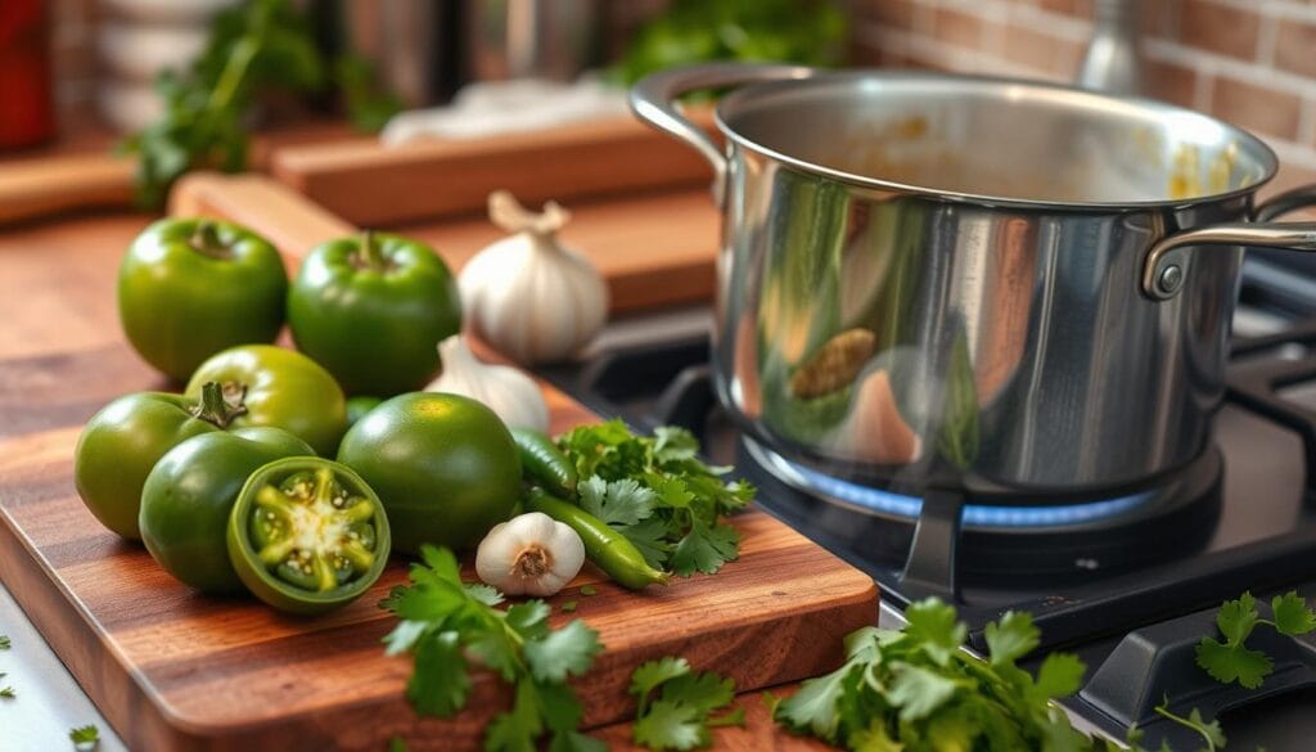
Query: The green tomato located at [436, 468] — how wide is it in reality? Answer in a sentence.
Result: The true width of the green tomato located at [436, 468] is 6.4 cm.
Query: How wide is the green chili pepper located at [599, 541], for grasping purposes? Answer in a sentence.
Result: Width-wise, the green chili pepper located at [599, 541] comes in at 1.3 cm.
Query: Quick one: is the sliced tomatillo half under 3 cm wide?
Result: No.
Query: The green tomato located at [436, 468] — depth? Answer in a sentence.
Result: Looking through the camera, the green tomato located at [436, 468] is about 99.3 cm away.
